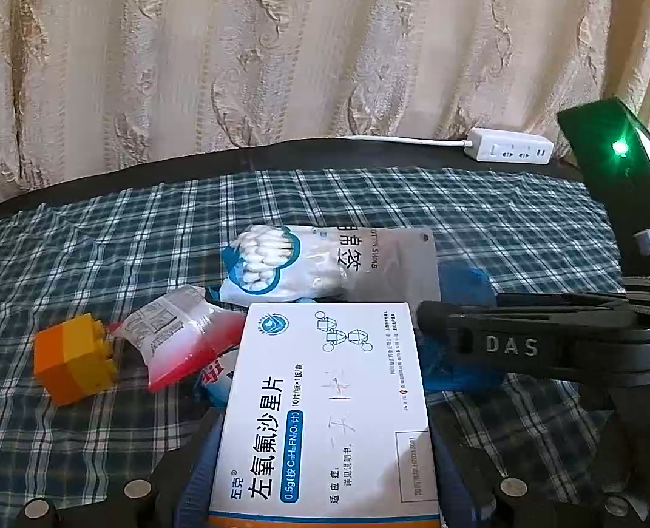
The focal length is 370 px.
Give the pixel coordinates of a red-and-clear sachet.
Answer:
[174, 338]

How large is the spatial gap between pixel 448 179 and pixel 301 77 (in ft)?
0.71

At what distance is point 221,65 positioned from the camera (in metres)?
0.39

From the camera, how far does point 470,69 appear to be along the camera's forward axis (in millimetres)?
456

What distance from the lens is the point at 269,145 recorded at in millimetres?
464

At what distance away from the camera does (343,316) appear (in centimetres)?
13.8

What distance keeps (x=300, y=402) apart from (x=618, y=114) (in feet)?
0.48

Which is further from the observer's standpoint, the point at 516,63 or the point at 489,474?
the point at 516,63

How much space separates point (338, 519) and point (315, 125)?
0.46 m

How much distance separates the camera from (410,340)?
0.13 m

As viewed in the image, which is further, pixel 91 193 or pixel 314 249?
pixel 91 193

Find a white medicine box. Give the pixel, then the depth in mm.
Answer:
[326,436], 100 mm

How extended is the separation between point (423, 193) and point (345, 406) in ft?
1.06

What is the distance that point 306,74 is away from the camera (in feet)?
1.37

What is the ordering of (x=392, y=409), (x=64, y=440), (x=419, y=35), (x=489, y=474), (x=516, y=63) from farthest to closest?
(x=516, y=63) > (x=419, y=35) > (x=64, y=440) > (x=392, y=409) > (x=489, y=474)

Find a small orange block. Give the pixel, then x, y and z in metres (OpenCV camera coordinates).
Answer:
(74, 357), at (-0.129, 0.043, 0.156)

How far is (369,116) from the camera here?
18.66 inches

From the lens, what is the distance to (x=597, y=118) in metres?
0.10

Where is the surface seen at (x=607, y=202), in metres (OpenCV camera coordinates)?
(0.097, -0.025, 0.102)

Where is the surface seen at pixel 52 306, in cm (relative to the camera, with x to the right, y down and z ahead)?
(-20.4, 2.4, 22.5)
